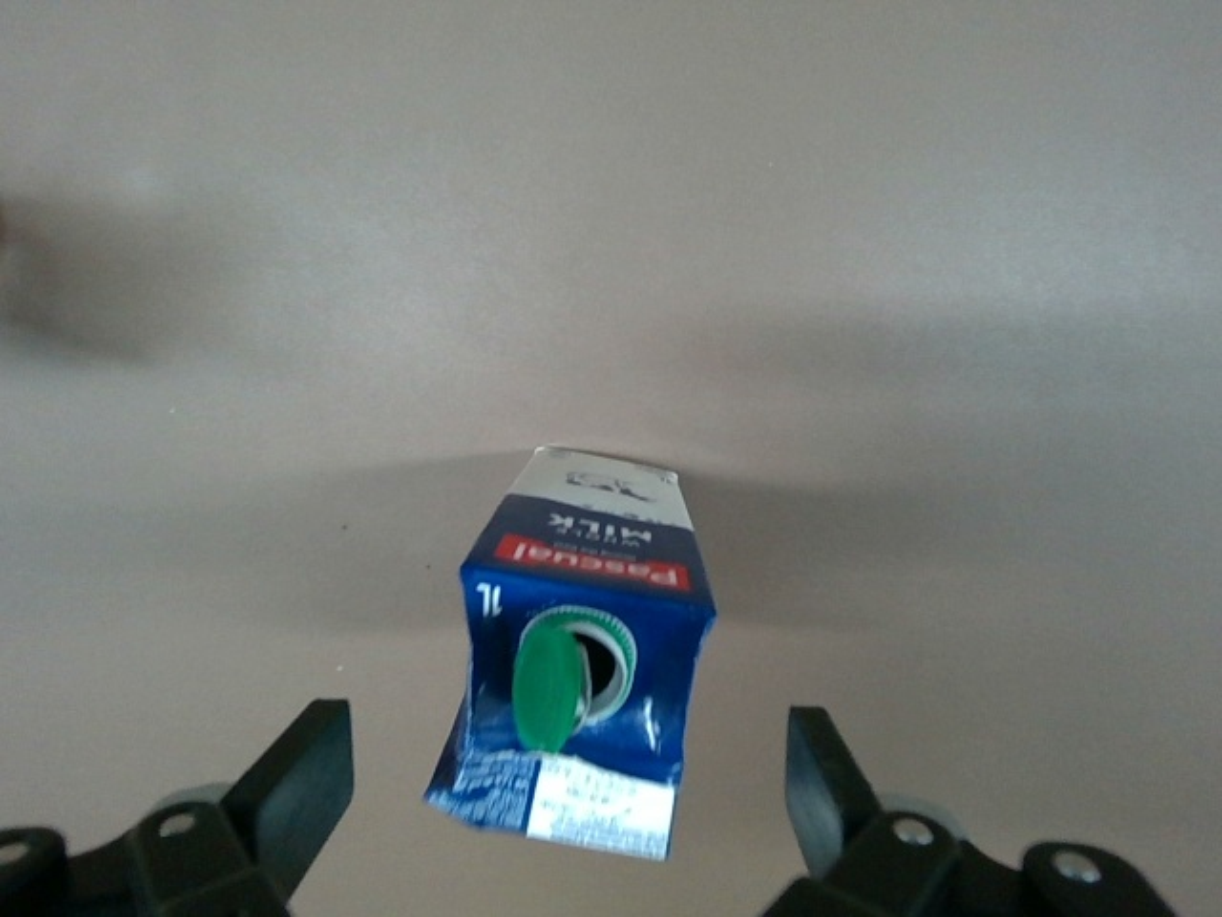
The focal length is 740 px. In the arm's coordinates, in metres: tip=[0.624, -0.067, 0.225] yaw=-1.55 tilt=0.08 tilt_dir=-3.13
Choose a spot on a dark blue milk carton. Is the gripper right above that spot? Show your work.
Dark blue milk carton: pixel (587, 593)
Where the gripper would land: (575, 702)
Gap right in the image ≈ 0.002 m
Gap up in the image ≈ 0.022 m
Image right, in the arm's axes = (cos(yaw), sin(yaw)) = (cos(-1.55), sin(-1.55)) = (0.021, -1.000)
Image up, in the arm's axes = (-sin(yaw), cos(yaw)) = (1.000, 0.021)
Move = gap right · image right + gap up · image up = 0.002 · (0.021, -1.000) + 0.022 · (1.000, 0.021) = (0.022, -0.002) m
Target = tip + move = (0.624, -0.067) + (0.022, -0.002) = (0.646, -0.069) m
Length of the move = √(0.022² + (-0.002)²) = 0.022 m
Lined up (within 0.02 m)? 0.022 ≥ 0.02, so no
